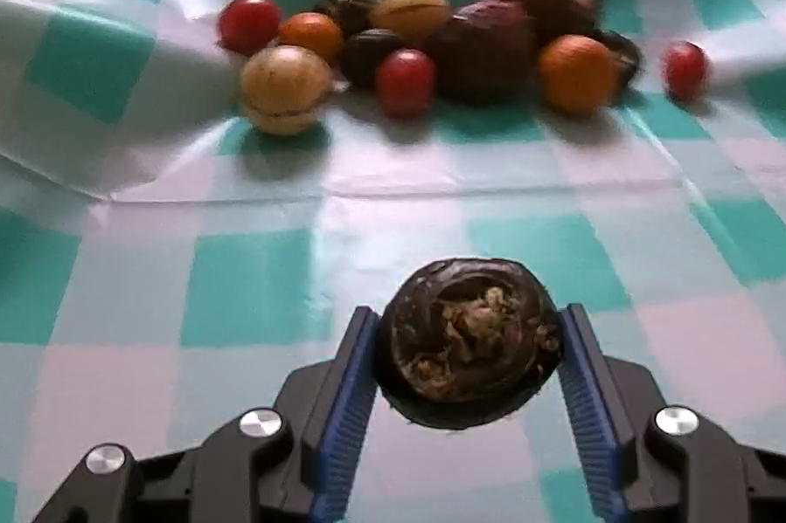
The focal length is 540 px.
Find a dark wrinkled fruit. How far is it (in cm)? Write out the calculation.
Location: (471, 330)
Edge pixels: (468, 258), (468, 427)
Span in the image = 427 − 258 = 169 px
Physical span ≈ 3.6 cm
Depth = focal length × physical span ÷ span in the image = 540 × 3.6 ÷ 169 = 11.5 cm
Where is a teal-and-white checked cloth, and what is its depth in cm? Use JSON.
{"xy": [38, 247], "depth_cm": 17.3}
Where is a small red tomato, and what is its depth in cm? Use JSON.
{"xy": [247, 23], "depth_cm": 27.6}
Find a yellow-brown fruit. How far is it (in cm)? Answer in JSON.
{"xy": [287, 81], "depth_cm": 23.7}
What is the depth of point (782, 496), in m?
0.061
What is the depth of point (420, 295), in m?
0.110
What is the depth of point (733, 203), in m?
0.262
